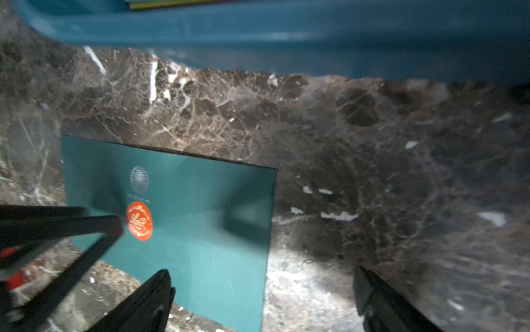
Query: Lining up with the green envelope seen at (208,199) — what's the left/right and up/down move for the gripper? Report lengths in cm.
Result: left by 3.8 and up by 1.4
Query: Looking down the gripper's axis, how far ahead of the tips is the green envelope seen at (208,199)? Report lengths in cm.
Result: 4.3
